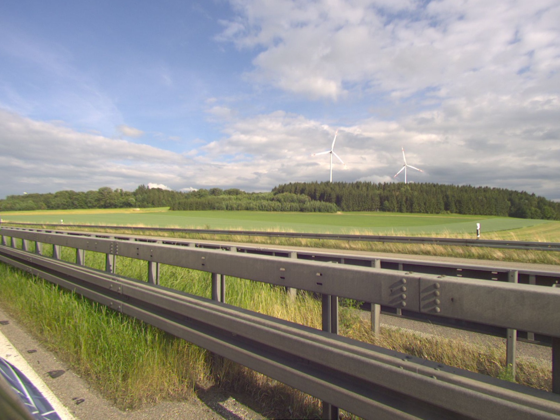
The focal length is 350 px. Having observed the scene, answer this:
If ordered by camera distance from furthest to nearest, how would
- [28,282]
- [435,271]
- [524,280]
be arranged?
[435,271]
[524,280]
[28,282]

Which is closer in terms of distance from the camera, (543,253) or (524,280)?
(524,280)

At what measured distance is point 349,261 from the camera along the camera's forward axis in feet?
41.7

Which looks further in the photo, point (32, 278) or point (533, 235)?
point (533, 235)

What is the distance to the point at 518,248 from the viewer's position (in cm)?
1290

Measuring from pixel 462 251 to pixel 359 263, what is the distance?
522 centimetres

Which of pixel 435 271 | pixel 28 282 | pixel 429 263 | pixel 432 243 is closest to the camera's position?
pixel 28 282

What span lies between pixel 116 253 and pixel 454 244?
45.5ft

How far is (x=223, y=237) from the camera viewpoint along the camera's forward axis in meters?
26.3

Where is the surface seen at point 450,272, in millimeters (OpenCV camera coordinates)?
(4960, 1773, 9922)

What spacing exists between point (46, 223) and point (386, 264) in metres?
66.3

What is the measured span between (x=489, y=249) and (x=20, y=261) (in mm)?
15363

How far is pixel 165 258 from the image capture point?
14.9 metres

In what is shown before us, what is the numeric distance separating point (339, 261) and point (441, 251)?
516 cm

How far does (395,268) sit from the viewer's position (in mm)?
10878

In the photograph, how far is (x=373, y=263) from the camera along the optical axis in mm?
12263

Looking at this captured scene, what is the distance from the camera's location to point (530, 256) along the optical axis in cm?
1254

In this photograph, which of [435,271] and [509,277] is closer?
[509,277]

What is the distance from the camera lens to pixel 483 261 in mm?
12297

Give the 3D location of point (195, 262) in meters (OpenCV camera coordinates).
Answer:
(-3.17, 1.92, 13.42)

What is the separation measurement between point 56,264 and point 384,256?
11702mm

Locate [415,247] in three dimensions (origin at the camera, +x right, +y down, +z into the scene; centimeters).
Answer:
(614, 164, 1548)

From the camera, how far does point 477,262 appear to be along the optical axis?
1210 cm
